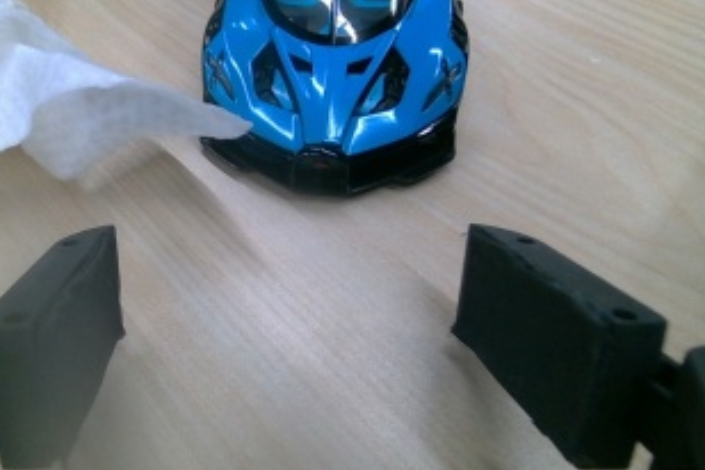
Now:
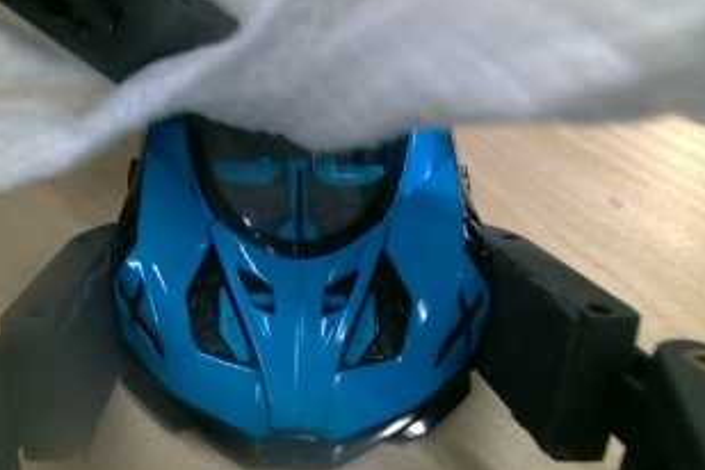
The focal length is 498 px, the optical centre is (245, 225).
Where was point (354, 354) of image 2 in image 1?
[366, 108]
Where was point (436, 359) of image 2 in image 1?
[424, 105]
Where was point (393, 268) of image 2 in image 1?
[398, 55]
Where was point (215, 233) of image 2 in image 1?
[274, 33]
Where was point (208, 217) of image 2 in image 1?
[270, 24]
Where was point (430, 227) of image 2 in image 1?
[429, 31]
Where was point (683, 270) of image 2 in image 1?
[647, 103]
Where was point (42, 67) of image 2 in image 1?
out of view
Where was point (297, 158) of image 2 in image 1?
out of view
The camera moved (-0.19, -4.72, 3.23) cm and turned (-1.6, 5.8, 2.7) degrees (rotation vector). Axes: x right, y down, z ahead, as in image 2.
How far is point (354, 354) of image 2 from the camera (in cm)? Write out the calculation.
In image 1: (366, 108)
Lens distortion: small
With the camera's turn undone = (366, 108) rotated by (1.6, -5.8, -2.7) degrees = (309, 91)
Disparity in y = 91 - 354 = -263 px
Pixels from centre = 91 - 225 = -134 px
Depth = (focal length · move down - pixels from centre · move ahead) / disparity = (498 · (-4.72) - (-134) · 3.23) / (-263) = (-2350.56 - (-432.82)) / (-263) = -1917.74 / (-263) = 7.3 cm
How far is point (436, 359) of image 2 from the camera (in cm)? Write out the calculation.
In image 1: (424, 105)
Lens distortion: small
With the camera's turn undone = (424, 105) rotated by (1.6, -5.8, -2.7) degrees = (364, 87)
Disparity in y = 87 - 359 = -272 px
Pixels from centre = 87 - 225 = -138 px
Depth = (focal length · move down - pixels from centre · move ahead) / disparity = (498 · (-4.72) - (-138) · 3.23) / (-272) = (-2350.56 - (-445.74)) / (-272) = -1904.82 / (-272) = 7.0 cm
